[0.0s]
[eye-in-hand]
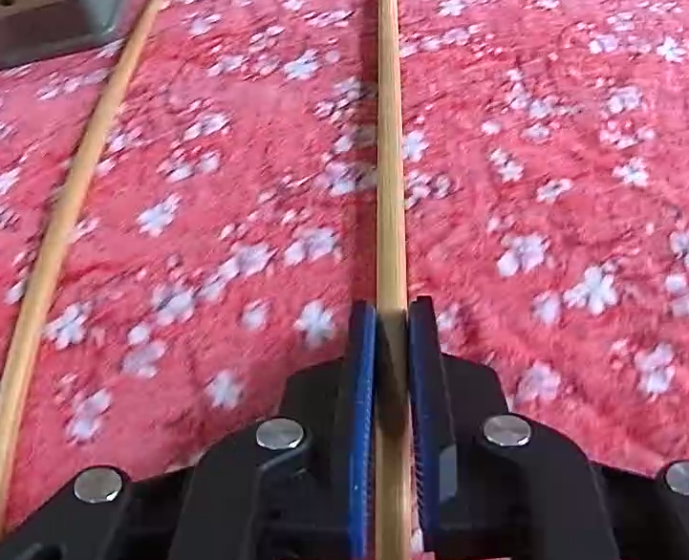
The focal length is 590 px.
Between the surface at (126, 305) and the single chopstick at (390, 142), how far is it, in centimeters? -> 8
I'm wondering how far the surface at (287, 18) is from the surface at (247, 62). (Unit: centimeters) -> 3
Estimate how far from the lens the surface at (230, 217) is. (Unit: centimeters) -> 16
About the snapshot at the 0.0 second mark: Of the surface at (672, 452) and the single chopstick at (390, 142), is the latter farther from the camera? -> Yes
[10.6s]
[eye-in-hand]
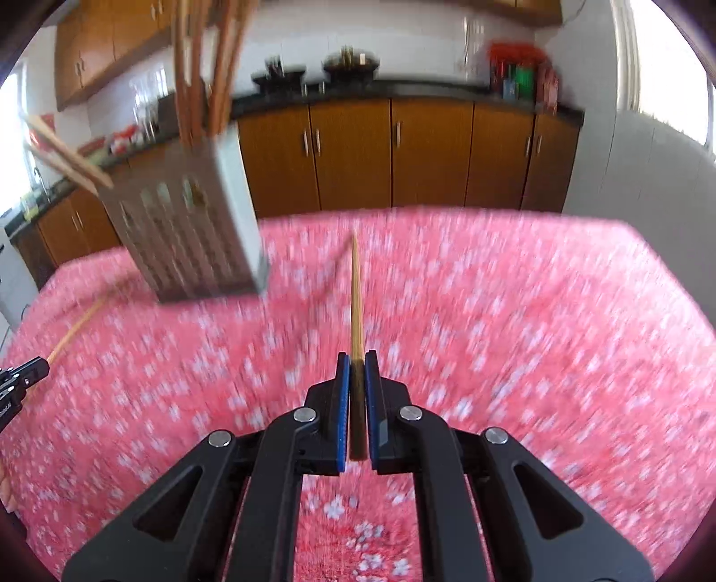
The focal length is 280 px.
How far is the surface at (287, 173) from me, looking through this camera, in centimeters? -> 131
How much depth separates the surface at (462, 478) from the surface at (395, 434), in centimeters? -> 2
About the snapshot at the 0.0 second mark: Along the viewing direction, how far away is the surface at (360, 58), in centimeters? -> 19
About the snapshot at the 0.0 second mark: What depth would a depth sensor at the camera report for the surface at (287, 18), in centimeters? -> 20
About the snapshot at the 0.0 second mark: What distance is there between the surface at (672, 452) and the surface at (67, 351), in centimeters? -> 15
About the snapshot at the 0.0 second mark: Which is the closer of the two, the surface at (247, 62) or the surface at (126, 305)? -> surface at (126, 305)
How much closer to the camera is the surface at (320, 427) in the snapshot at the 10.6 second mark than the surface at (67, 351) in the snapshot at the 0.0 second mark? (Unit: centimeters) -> 7
